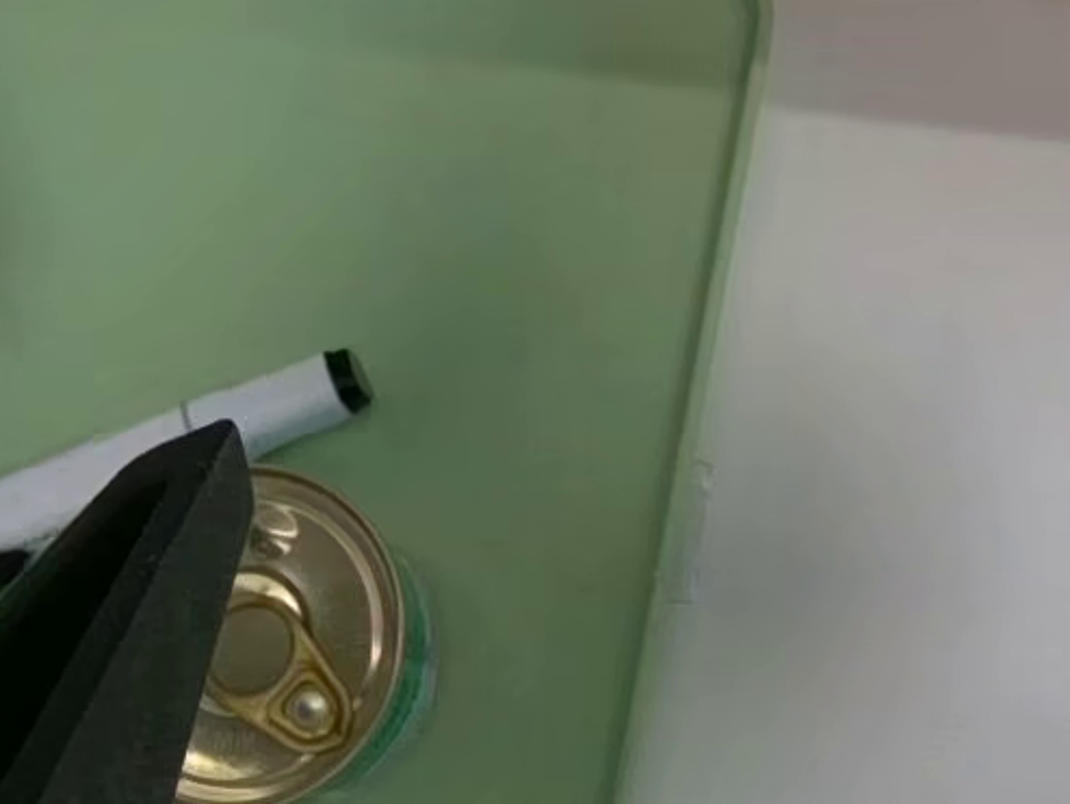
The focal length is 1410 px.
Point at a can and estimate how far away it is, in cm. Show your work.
Position in the image: (315, 696)
Edges: (289, 803), (359, 514)
Apparent size = sqrt((359 - 289)**2 + (803 - 514)**2) = 297 px
True size ~ 5.5 cm
Depth = focal length * true size / apparent size = 1410 * 5.5 / 297 = 26.1 cm
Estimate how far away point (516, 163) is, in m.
0.32
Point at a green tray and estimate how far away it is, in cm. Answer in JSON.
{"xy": [248, 111], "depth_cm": 32.9}
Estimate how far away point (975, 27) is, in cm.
31.9
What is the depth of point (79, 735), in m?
0.09
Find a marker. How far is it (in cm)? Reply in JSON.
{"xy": [306, 397], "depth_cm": 29.5}
